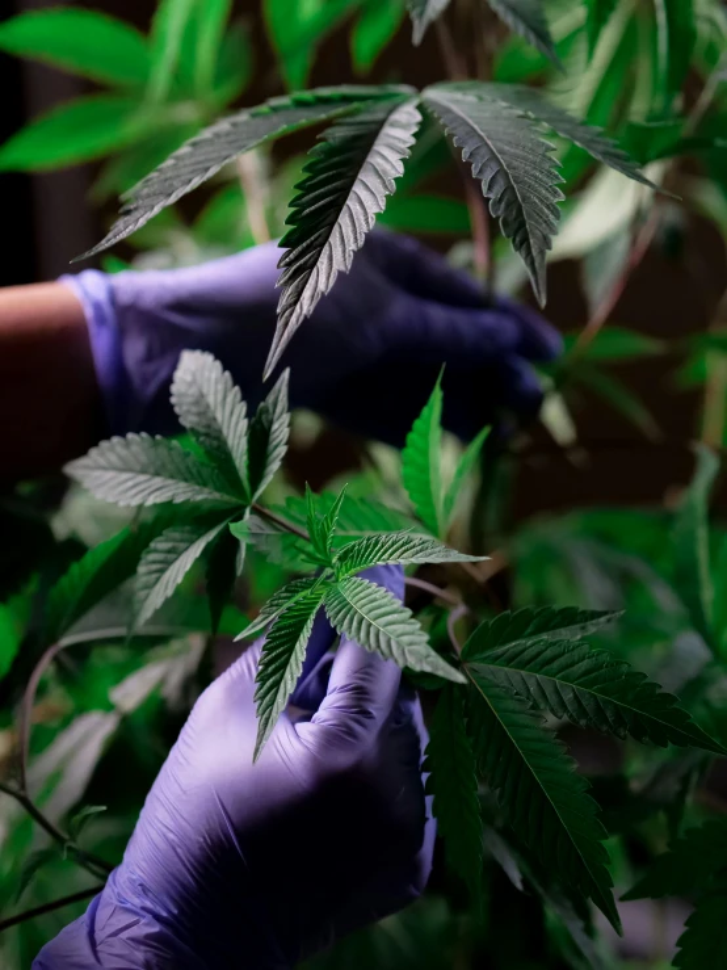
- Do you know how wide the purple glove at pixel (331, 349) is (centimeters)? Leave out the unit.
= 8.2
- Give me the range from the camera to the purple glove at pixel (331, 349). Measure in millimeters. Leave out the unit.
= 531
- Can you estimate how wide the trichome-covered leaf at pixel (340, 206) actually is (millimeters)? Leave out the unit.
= 24
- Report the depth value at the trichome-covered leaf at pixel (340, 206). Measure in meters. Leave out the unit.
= 0.348
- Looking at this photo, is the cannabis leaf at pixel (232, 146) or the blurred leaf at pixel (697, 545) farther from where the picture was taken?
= blurred leaf
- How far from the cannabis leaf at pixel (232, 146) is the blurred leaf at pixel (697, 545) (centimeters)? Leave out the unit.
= 23.9
